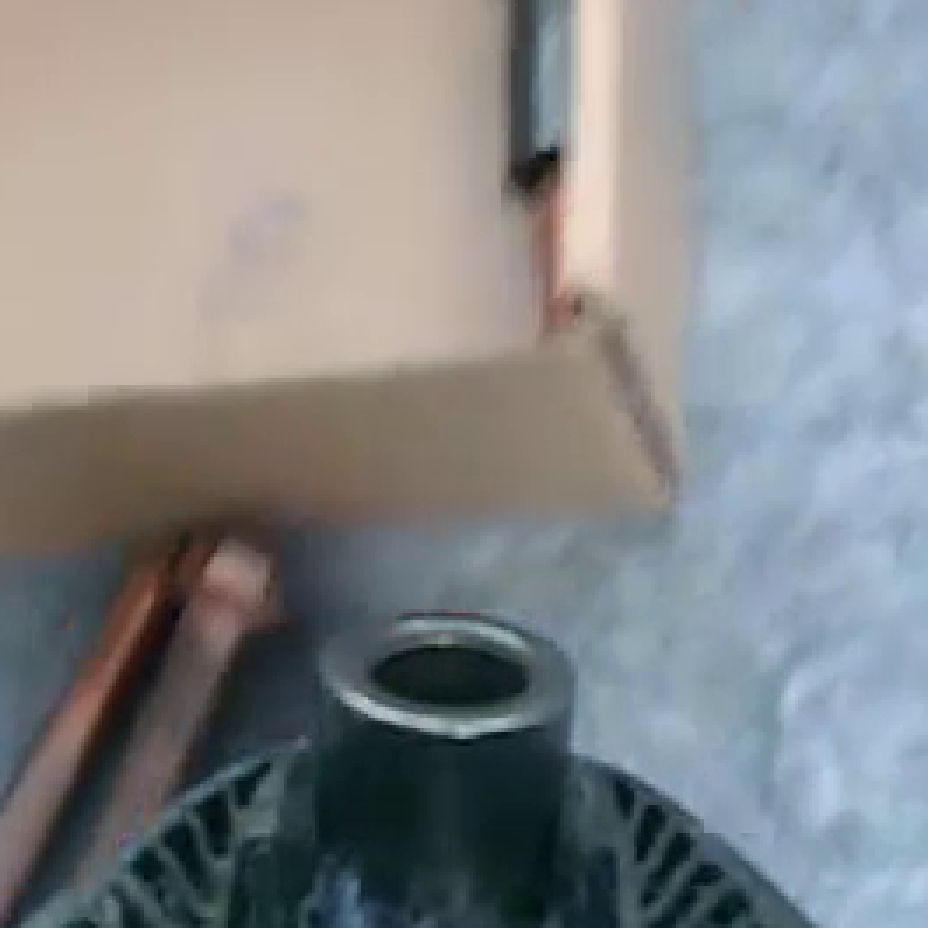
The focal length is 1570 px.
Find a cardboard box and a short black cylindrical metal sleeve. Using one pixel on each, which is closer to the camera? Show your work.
Cardboard box: pixel (8, 183), depth: about 26.0 cm
Short black cylindrical metal sleeve: pixel (446, 744), depth: about 10.5 cm
Comparison: 10.5 < 26.0
Closer to the camera: short black cylindrical metal sleeve
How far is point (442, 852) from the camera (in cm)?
10.8
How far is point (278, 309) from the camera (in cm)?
23.6
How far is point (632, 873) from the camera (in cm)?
10.9
